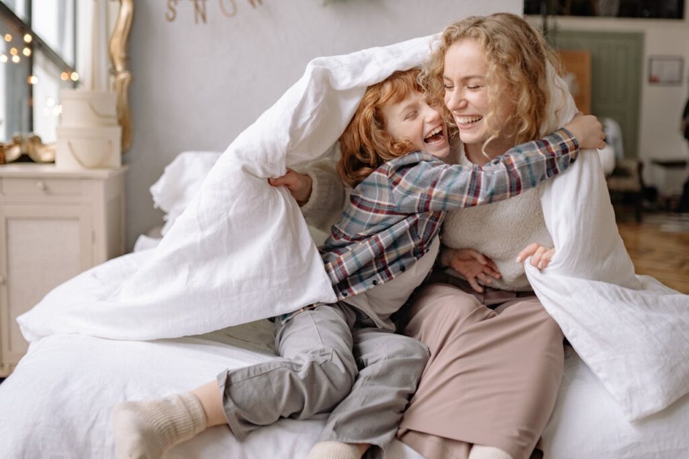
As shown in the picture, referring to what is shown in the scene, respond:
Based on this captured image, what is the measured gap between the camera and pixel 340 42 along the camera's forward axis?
2.90 m

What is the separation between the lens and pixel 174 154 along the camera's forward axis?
2.96 metres

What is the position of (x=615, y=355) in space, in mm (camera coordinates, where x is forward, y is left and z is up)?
(1370, -501, -234)

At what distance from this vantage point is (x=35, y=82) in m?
3.03

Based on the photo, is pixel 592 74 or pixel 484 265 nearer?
pixel 484 265

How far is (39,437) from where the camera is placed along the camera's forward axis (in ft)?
4.23

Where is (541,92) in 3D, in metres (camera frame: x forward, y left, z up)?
(1.56, -0.41, 0.29)

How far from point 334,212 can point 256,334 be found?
35 cm

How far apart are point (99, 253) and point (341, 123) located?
1.34m

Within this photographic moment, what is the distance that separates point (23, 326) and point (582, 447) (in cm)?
126

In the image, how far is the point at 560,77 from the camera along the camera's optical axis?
1607mm

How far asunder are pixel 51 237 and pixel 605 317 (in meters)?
1.96

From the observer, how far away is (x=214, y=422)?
127cm

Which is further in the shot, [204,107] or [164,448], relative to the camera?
[204,107]

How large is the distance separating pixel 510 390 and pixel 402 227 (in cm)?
43

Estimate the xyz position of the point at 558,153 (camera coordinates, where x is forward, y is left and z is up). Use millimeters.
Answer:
(1497, -433, 154)

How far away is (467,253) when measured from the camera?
173cm

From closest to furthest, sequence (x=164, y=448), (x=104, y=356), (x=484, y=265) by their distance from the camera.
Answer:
1. (x=164, y=448)
2. (x=104, y=356)
3. (x=484, y=265)

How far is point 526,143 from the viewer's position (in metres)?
1.53

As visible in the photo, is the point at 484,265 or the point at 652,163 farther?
the point at 652,163

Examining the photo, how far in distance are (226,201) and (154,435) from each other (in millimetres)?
551

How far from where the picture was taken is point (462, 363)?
1.38 meters

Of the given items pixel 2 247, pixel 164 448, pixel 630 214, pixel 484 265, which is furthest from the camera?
pixel 630 214
